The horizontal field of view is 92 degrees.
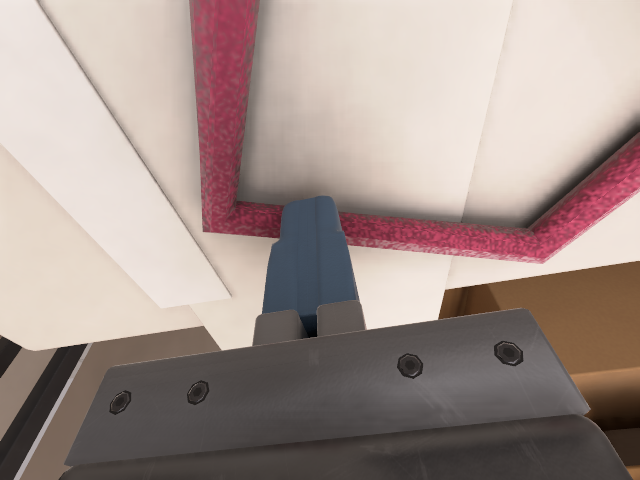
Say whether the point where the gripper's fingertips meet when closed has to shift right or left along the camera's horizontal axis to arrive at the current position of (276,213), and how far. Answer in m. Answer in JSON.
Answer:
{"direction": "left", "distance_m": 0.019}

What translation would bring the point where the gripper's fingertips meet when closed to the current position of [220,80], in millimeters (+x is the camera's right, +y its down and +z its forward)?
(-30, -46, -36)

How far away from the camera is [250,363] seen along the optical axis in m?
0.066

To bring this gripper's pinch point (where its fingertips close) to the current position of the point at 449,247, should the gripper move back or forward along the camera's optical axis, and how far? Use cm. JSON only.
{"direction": "forward", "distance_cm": 1.8}

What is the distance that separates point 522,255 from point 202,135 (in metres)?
0.156

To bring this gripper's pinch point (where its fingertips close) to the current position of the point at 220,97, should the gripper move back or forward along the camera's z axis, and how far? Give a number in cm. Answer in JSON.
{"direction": "back", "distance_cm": 3.2}

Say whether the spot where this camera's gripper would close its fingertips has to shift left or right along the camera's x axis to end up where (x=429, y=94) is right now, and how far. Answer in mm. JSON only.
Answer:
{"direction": "right", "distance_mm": 43}

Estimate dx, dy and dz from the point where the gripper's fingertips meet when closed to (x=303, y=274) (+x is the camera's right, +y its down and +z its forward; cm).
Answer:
(-0.4, 1.3, -4.0)

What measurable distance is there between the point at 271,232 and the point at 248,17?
0.260 ft

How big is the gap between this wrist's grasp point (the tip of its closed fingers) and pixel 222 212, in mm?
41

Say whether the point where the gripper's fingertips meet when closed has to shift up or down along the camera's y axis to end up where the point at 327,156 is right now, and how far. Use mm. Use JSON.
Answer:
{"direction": "up", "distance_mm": 33}

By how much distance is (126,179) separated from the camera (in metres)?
0.137

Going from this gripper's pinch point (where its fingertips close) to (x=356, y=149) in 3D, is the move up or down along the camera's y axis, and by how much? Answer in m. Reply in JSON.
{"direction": "up", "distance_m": 0.036}

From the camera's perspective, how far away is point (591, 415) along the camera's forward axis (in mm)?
662

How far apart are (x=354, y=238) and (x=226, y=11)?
0.096 metres

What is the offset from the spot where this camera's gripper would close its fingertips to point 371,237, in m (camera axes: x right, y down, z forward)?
(0.025, 0.002, 0.013)

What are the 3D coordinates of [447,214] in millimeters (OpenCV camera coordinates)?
(65, -13, 159)

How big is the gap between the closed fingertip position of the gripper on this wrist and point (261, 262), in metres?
0.061

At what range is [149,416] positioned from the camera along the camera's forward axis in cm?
6.3

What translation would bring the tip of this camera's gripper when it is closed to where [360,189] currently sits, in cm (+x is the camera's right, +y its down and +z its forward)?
(2.0, -2.1, 1.6)
